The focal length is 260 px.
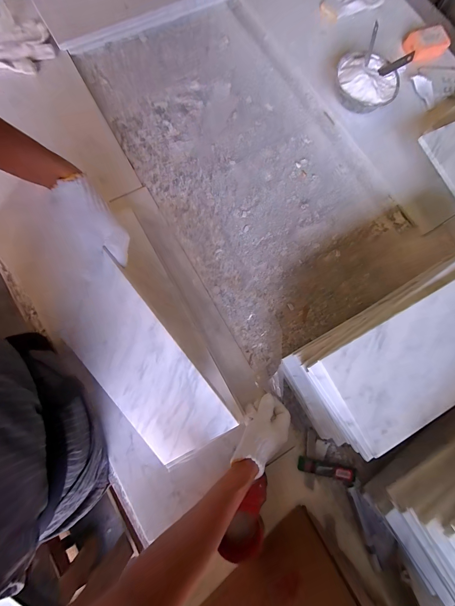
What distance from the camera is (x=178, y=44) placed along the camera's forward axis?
65.9 cm

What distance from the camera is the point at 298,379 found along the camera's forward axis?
1.505ft

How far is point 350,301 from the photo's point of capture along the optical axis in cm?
56.2

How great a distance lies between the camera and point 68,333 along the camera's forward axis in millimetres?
410

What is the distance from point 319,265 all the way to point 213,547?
0.506m

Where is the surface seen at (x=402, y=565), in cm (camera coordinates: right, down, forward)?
(31.2, 47.0, 46.5)

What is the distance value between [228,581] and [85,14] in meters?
1.358

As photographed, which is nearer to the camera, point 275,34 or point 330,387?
point 330,387

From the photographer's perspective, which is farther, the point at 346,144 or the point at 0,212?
the point at 346,144

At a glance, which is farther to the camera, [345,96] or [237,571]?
[345,96]

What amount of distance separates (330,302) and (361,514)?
398mm

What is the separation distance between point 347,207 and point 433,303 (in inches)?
11.67

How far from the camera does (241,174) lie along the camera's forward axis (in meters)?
0.597

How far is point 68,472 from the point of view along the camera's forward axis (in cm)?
35.6

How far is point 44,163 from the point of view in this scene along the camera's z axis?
31.7cm

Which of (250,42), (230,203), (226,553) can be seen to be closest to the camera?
(226,553)

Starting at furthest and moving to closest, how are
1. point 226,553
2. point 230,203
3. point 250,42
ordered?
point 250,42
point 230,203
point 226,553

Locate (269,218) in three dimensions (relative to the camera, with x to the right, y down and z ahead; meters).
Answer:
(0.094, -0.190, 0.582)

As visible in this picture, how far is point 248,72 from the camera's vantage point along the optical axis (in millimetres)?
655

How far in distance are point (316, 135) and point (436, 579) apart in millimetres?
853

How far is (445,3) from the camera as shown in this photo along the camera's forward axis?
1324 millimetres

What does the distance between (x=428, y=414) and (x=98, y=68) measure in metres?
0.964

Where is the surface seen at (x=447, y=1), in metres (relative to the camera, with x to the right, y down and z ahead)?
(1.114, -1.527, 1.315)
